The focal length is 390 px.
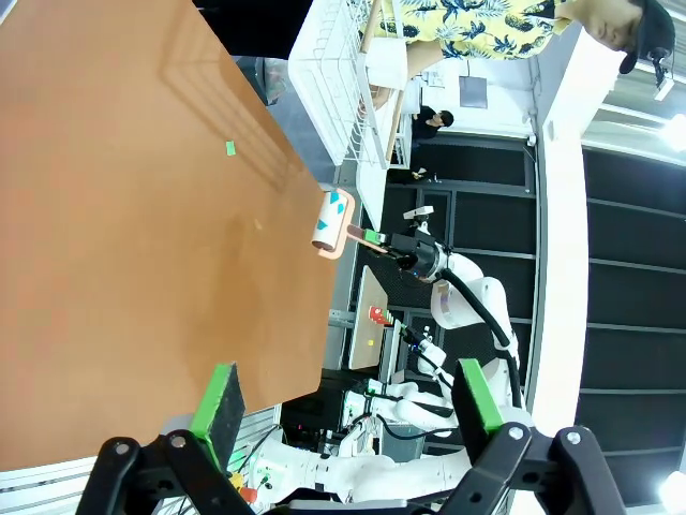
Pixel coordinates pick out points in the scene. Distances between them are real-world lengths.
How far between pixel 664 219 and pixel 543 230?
5.260 feet

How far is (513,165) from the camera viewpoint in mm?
3873

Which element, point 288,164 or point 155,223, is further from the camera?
point 288,164

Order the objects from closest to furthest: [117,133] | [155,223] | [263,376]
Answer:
[117,133], [155,223], [263,376]

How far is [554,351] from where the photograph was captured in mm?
3284

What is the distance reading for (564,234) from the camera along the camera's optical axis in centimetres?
341.6

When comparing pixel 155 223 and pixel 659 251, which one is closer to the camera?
pixel 155 223

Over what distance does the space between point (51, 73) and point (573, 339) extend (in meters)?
4.013

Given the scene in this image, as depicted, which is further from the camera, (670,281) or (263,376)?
(670,281)

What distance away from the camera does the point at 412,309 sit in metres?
3.983

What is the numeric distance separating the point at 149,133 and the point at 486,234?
3.850m

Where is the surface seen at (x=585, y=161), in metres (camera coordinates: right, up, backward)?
(2.655, 1.111, -3.571)

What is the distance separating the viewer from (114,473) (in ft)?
0.271

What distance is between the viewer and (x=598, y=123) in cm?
342.8

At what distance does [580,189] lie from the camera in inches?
135.38

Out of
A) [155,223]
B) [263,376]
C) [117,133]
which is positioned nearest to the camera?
[117,133]

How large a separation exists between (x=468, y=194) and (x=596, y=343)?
2068 mm

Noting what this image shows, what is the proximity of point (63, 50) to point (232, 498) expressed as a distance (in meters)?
0.389

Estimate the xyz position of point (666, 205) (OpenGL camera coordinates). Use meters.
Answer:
(3.660, 0.654, -3.269)

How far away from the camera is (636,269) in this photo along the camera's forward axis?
3.267 m

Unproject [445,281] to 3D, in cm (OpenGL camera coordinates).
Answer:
(23.3, -4.2, -86.1)

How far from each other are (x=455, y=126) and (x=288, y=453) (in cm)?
377.4

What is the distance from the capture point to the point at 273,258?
31.97 inches
